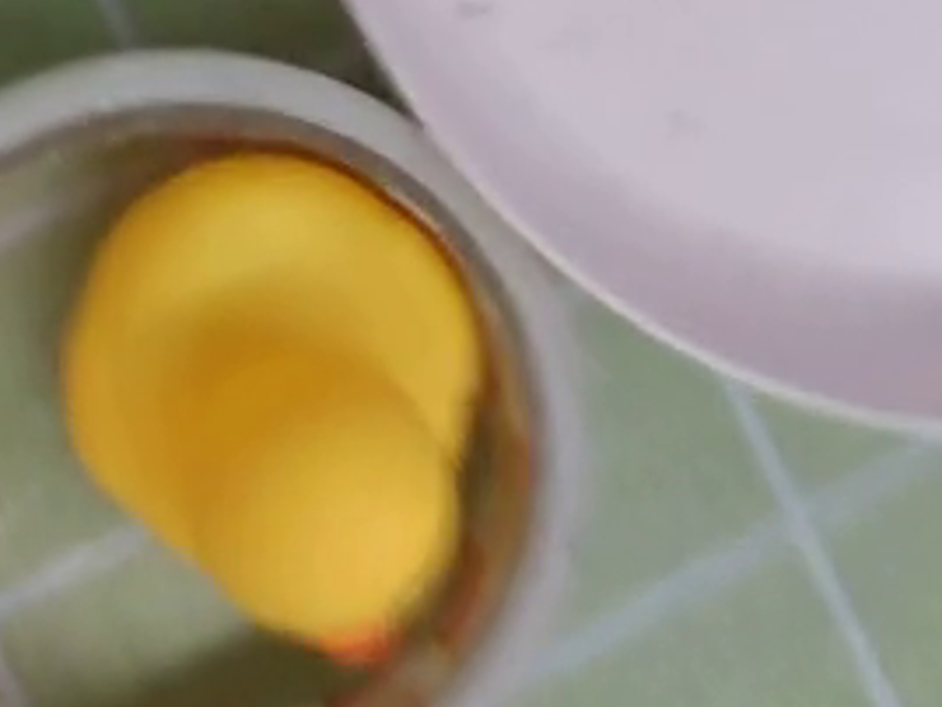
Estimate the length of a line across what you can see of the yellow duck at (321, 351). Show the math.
Real size ≈ 5.0 cm
Edges: (161, 536), (425, 232)
Size in pixels = √((425 - 161)² + (536 - 232)²) = 403 px
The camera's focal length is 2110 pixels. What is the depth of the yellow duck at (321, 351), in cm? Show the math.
Depth = focal length × real size / size in pixels = 2110 × 5.0 / 403 = 26.2 cm
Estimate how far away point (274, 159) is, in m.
0.27
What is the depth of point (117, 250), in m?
0.26
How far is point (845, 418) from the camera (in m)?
0.30
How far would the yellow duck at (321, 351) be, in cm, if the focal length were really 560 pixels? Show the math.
Depth = focal length × real size / size in pixels = 560 × 5.0 / 403 = 6.9 cm
